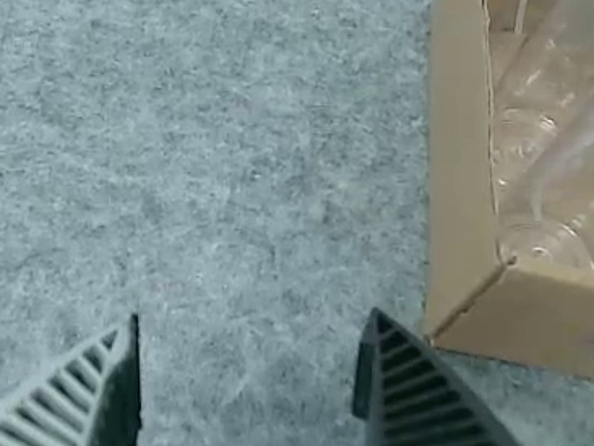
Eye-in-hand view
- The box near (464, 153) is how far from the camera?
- roughly 8.4 inches
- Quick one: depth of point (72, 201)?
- roughly 8.3 inches
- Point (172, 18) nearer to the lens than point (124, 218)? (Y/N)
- N
